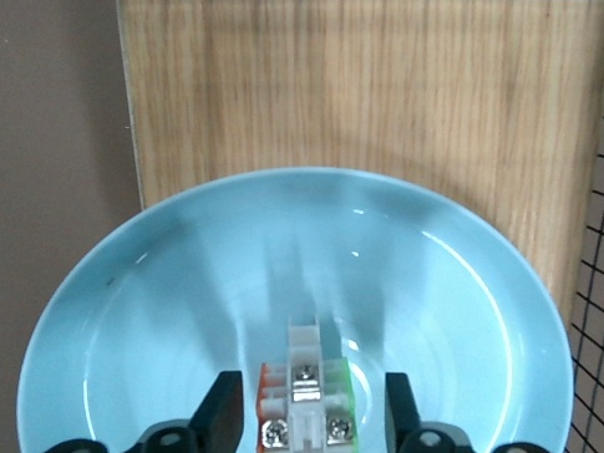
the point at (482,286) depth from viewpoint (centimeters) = 15.8
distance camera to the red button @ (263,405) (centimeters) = 15.0
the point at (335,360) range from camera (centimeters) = 16.4
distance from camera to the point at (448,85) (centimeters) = 14.9
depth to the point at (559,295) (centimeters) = 17.1
